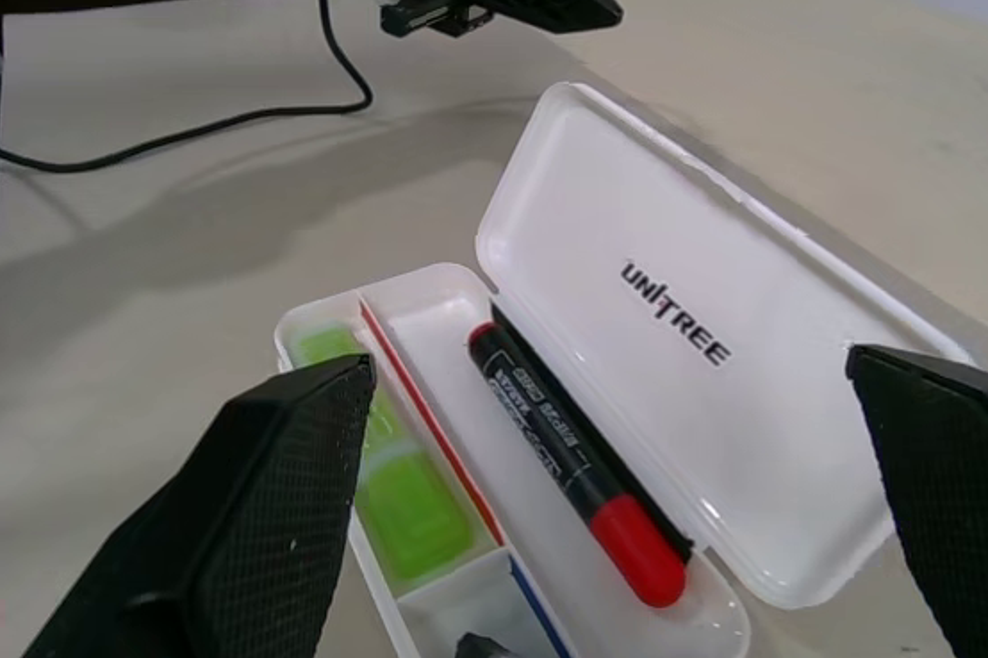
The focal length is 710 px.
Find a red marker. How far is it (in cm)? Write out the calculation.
Position in the image: (610, 512)
Edge pixels: (556, 479), (595, 451)
Span in the image = sqrt((595 - 556)**2 + (479 - 451)**2) = 48 px
Physical span ~ 1.5 cm
Distance = focal length * physical span / span in the image = 710 * 1.5 / 48 = 22.2 cm
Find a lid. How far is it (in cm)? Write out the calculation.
Position in the image: (685, 312)
Edge pixels: (617, 451), (783, 221)
Span in the image = sqrt((783 - 617)**2 + (451 - 221)**2) = 284 px
Physical span ~ 8.8 cm
Distance = focal length * physical span / span in the image = 710 * 8.8 / 284 = 22.0 cm
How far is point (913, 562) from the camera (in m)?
0.084
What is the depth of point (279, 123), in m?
0.418
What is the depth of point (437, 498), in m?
0.210
